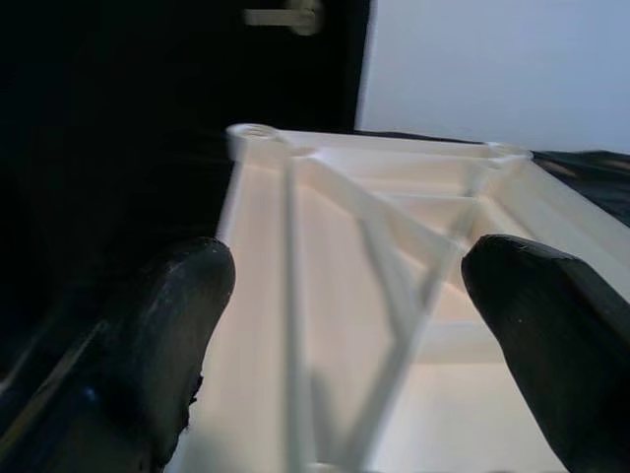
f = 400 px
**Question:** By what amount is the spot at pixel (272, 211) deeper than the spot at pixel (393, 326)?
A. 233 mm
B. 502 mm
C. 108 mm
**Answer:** C

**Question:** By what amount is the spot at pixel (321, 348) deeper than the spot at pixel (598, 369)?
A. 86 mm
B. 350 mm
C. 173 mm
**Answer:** C

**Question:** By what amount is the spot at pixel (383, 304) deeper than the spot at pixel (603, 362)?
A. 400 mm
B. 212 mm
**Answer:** B

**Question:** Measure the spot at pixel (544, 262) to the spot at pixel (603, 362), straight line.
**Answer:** 21 mm

